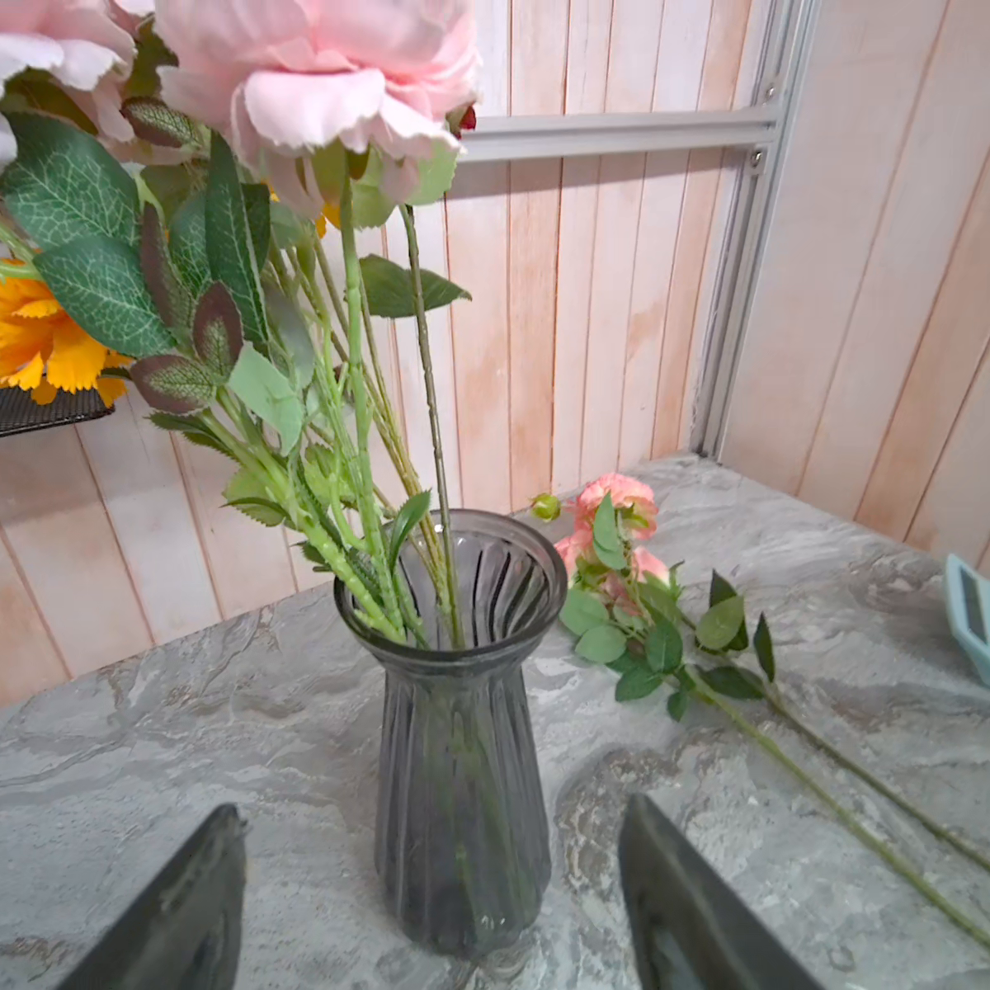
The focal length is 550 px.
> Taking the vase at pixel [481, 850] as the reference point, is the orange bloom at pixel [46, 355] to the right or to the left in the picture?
left
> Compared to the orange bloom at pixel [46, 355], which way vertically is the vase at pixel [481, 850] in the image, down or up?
down
